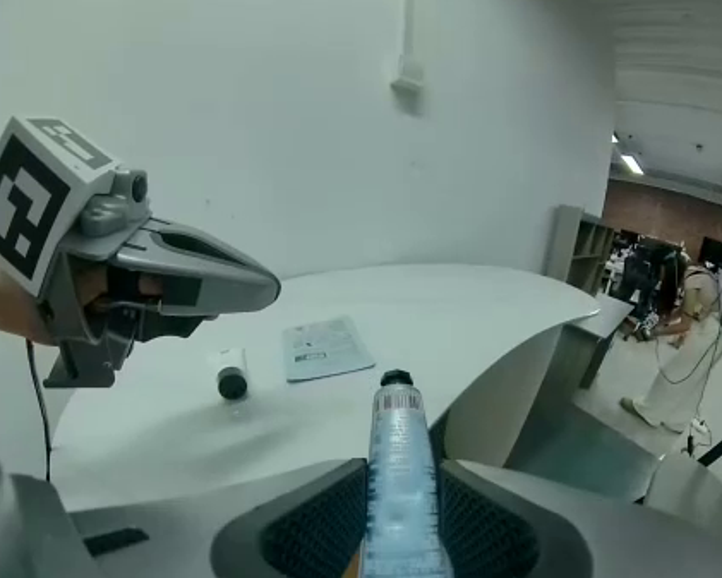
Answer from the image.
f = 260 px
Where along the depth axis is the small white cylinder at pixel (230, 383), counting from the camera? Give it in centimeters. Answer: 26.9 centimeters.
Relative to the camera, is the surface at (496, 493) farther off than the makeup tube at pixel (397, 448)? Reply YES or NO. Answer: NO
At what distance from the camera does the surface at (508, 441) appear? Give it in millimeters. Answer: About 713 millimeters from the camera.
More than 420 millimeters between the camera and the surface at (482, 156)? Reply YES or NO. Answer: YES
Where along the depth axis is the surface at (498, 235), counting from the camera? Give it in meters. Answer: Around 1.054 meters.
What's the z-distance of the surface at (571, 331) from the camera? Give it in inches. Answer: Roughly 44.8 inches.
